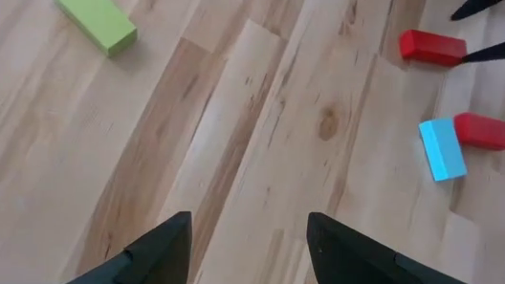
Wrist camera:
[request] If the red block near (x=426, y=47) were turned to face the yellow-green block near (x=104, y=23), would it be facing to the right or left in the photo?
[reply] left
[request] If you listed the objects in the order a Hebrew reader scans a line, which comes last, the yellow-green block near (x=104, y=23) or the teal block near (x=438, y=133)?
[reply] the yellow-green block
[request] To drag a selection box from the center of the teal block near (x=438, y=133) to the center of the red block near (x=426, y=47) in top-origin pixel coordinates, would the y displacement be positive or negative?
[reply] negative
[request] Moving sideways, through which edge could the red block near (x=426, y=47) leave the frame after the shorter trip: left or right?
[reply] right
